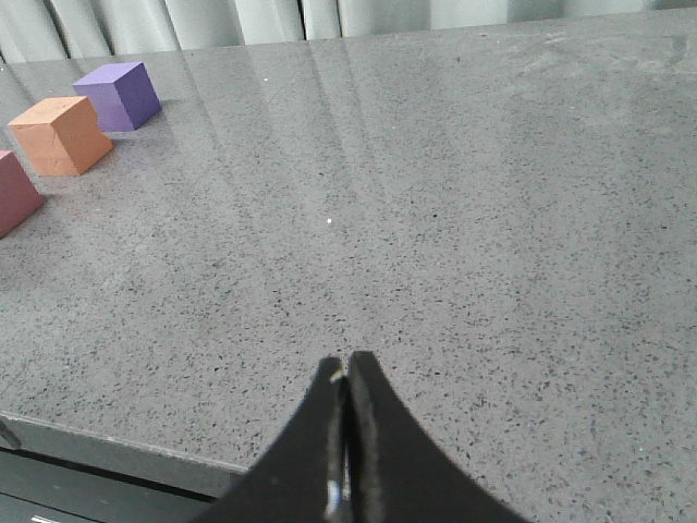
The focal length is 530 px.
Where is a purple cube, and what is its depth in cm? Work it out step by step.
Position in the image: (120, 89)
Edges: (103, 65), (134, 127)
Apparent size = sqrt((134 - 103)^2 + (127 - 65)^2) = 69 px
Physical size ≈ 8.5 cm
Distance = focal length * physical size / apparent size = 530 * 8.5 / 69 = 65.3 cm
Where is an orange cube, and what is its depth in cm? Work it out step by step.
Position in the image: (59, 135)
Edges: (41, 100), (83, 171)
Apparent size = sqrt((83 - 41)^2 + (171 - 100)^2) = 82 px
Physical size ≈ 8.9 cm
Distance = focal length * physical size / apparent size = 530 * 8.9 / 82 = 57.5 cm
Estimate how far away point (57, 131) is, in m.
0.538
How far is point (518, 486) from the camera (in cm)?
23.9
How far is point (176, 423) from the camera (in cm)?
30.0
